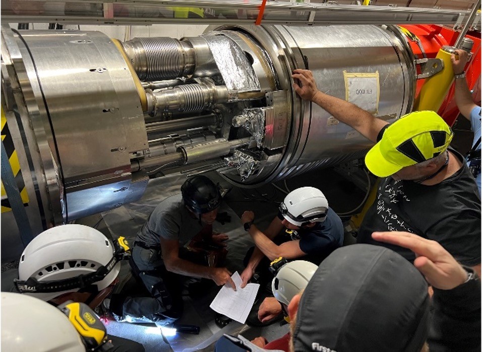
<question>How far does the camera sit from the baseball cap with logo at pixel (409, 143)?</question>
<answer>1.50 metres</answer>
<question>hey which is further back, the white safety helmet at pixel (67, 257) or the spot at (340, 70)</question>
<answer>the spot at (340, 70)</answer>
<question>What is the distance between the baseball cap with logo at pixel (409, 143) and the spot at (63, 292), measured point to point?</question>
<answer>1.06 metres</answer>
